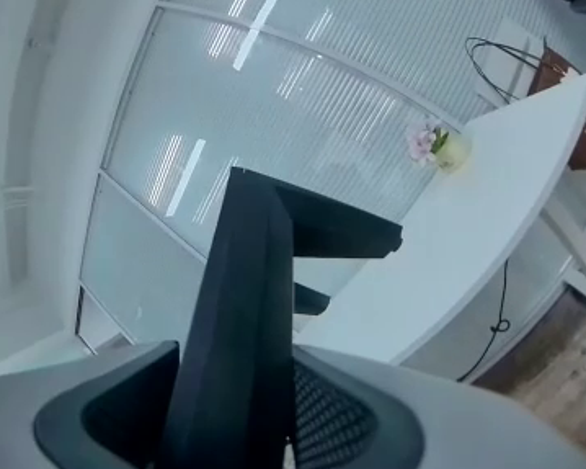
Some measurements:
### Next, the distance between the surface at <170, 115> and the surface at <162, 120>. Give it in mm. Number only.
60

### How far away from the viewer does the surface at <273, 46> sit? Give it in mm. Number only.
881

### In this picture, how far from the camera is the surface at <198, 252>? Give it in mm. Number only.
1169

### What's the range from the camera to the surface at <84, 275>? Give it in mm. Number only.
1509

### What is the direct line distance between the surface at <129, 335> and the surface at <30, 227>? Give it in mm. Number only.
1665

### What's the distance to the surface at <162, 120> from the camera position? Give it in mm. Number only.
1058

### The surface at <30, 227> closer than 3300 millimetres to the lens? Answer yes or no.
yes

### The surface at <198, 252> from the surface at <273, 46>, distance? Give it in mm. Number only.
1009

